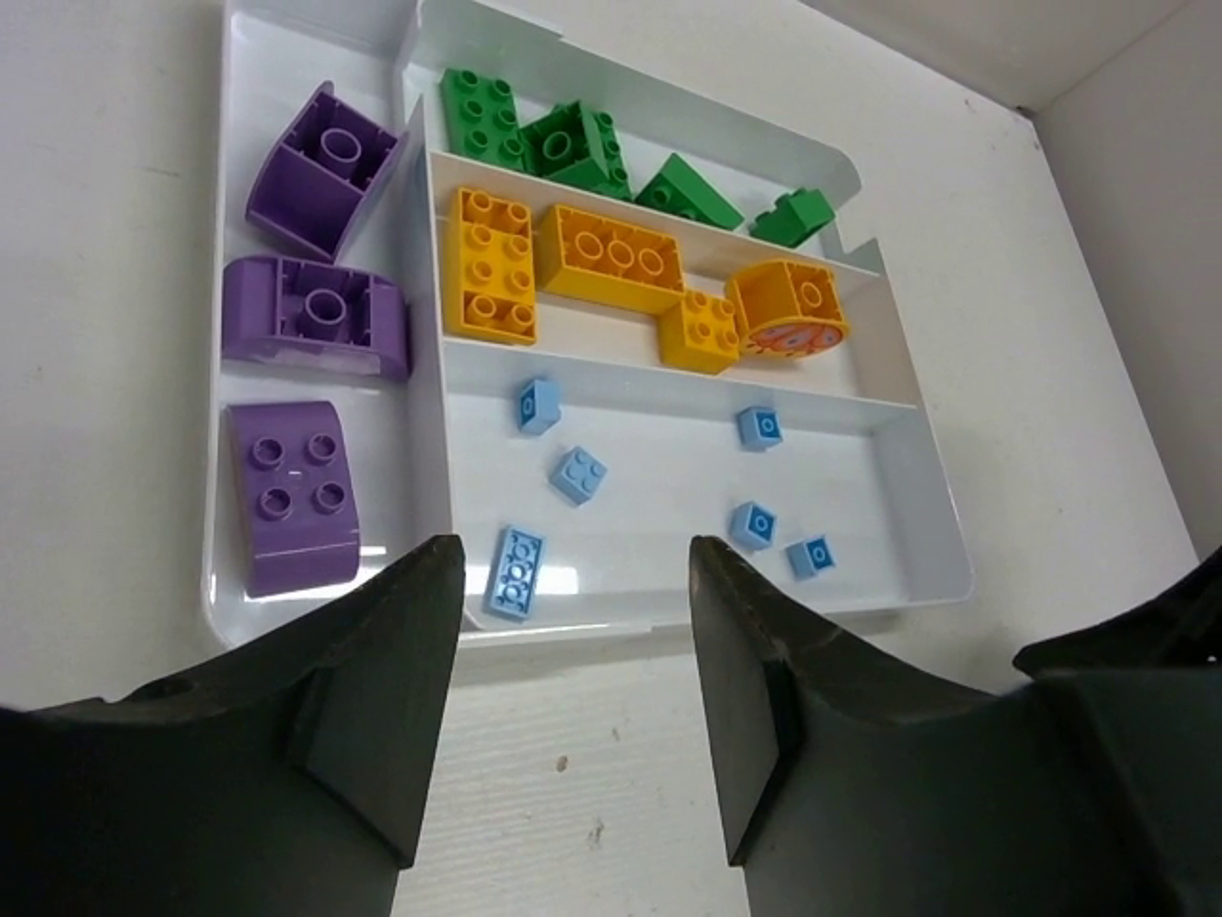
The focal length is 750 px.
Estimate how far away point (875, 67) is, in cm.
57.1
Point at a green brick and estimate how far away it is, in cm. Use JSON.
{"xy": [482, 113], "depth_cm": 31.9}
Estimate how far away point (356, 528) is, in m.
0.230
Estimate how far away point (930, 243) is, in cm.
52.4
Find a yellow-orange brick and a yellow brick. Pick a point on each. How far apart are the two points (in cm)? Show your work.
Yellow-orange brick: at (697, 339), depth ≈ 33.1 cm
Yellow brick: at (596, 258), depth ≈ 31.3 cm
Offset across the image ≈ 5.4 cm
Depth offset = 33.1 - 31.3 = 1.8 cm
Total distance = sqrt(offset across the image^2 + depth offset^2) = sqrt(5.4^2 + 1.8^2) = 5.7 cm
